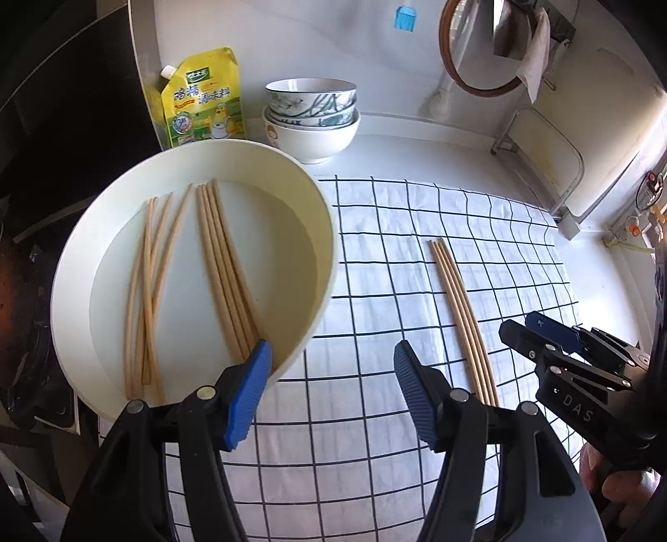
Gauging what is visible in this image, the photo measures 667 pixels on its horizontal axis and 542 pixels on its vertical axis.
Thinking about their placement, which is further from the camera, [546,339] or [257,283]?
[257,283]

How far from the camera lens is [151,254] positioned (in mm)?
218

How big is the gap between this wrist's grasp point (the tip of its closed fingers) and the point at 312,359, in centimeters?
9.7

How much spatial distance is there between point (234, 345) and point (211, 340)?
2.3 cm

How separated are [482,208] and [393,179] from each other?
146 millimetres

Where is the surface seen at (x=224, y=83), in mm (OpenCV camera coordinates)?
(-160, -289, 269)

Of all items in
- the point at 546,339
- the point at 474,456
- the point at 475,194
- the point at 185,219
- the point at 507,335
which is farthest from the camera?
the point at 475,194

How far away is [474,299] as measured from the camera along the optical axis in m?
0.27

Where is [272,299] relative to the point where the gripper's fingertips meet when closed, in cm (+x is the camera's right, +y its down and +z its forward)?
(-5.2, -1.8, 8.6)

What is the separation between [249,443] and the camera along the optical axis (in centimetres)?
17.6

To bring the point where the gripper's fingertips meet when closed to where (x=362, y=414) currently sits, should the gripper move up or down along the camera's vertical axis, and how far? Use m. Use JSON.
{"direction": "down", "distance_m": 0.082}

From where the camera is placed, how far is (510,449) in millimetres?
51

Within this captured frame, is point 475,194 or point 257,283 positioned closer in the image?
point 257,283

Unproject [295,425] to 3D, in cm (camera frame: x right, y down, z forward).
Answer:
(-3.2, 12.3, 19.0)

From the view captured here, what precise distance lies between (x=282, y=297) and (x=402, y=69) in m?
0.41

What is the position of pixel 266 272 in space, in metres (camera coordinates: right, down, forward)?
(-0.061, -0.007, 0.228)

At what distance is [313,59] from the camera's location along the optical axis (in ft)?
0.92

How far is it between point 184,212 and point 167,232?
3.0 cm

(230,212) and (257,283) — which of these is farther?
(230,212)

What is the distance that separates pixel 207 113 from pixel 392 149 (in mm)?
314

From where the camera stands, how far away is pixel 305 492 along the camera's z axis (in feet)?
0.52

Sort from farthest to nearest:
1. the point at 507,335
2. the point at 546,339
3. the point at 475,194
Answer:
the point at 475,194
the point at 507,335
the point at 546,339

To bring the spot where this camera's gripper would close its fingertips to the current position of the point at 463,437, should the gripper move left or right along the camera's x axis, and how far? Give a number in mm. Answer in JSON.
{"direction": "right", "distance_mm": 36}

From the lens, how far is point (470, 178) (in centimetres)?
39.4

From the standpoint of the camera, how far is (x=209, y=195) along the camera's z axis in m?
0.26

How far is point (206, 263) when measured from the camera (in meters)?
0.22

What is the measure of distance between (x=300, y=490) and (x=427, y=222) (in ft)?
1.09
